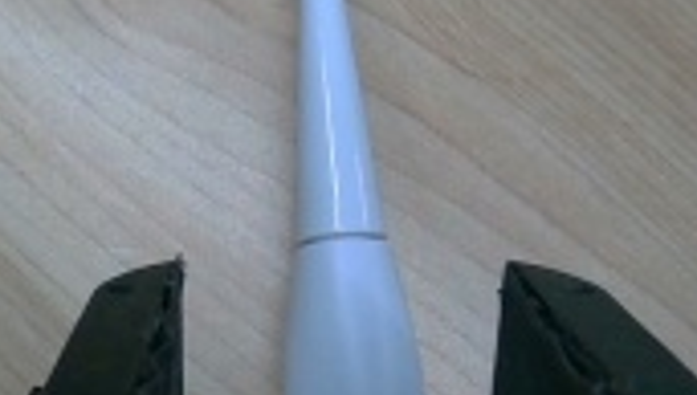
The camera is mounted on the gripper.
Query: Compute the depth of point 548,193 in camera coordinates. Use inches. Number only.
Result: 6.7
Query: Range to point 650,42 (inches)? Number only.
Result: 7.1
Query: In this picture, how far from the camera is point 421,14 (inches)? Number only.
Result: 6.9
Query: How far apart are point 311,189 and point 421,14 in real space, point to point (inches)? Number only.
Result: 1.9
Query: What's the depth to point 311,189 (inches)? Number only.
Result: 5.9
Query: Camera-to-point 103,46 range (inches)? Number only.
Result: 6.6
Query: I'd like to know the distance between point 548,193 and point 629,254. Use inches. Number only.
Result: 0.7
